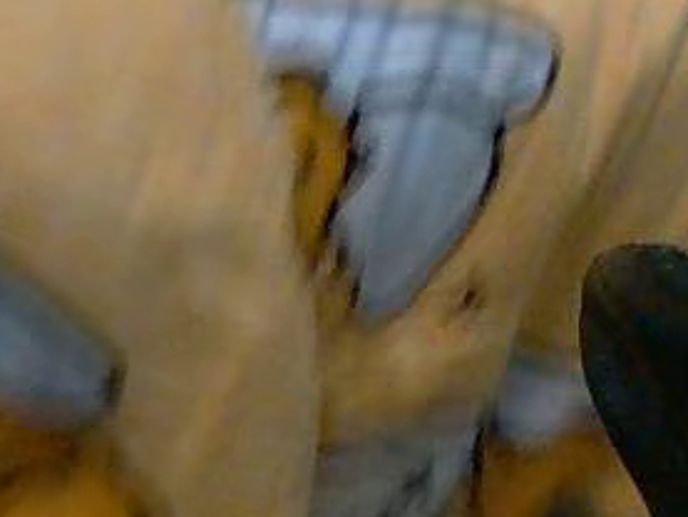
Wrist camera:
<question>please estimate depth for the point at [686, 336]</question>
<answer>It's roughly 9.0 cm from the lens.</answer>
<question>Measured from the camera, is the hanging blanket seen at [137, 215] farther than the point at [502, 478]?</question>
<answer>No</answer>
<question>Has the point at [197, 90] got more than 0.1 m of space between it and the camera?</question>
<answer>Yes</answer>
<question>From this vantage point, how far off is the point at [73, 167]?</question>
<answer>Looks like 34.1 cm.</answer>
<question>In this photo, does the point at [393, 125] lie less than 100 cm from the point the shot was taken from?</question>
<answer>Yes</answer>
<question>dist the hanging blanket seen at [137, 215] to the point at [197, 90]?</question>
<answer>Roughly 5.0 cm in a straight line.</answer>
